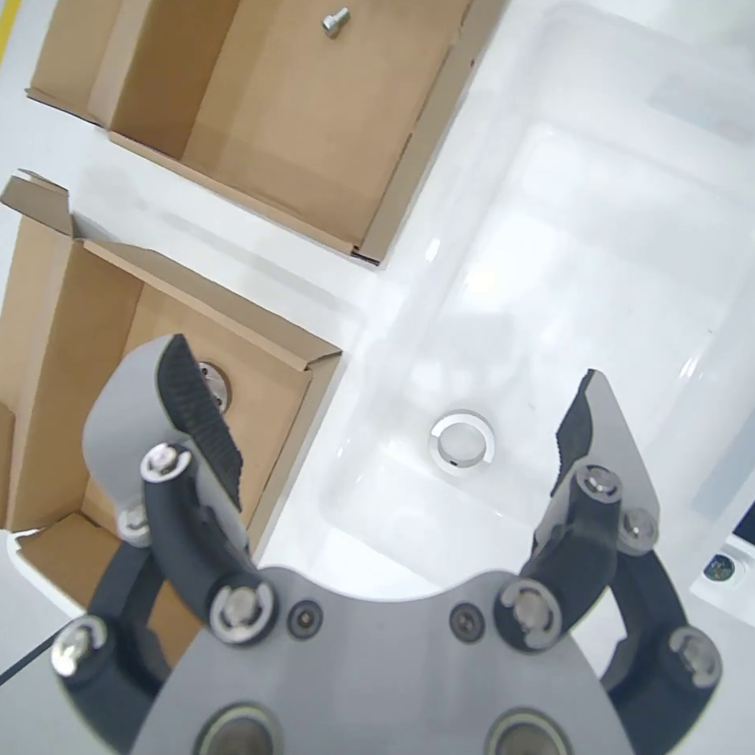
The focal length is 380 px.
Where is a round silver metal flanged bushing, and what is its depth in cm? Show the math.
Position in the image: (460, 441)
Edge pixels: (462, 410), (462, 476)
Apparent span = 476 − 410 = 66 px
Real span ≈ 5.1 cm
Distance from the camera = focal length × real span ÷ apparent span = 380 × 5.1 ÷ 66 = 29.4 cm
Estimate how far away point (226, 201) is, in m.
0.322
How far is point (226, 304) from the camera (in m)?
0.285
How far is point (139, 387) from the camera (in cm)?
8.1
